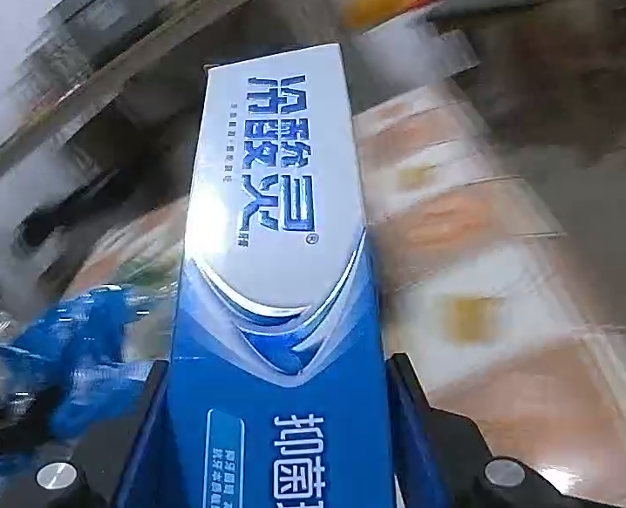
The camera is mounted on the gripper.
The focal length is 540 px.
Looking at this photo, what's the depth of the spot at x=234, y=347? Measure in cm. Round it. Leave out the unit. 11
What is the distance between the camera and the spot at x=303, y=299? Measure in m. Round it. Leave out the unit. 0.12
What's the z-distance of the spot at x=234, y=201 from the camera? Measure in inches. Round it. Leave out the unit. 5
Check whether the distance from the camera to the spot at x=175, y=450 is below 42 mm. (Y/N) N
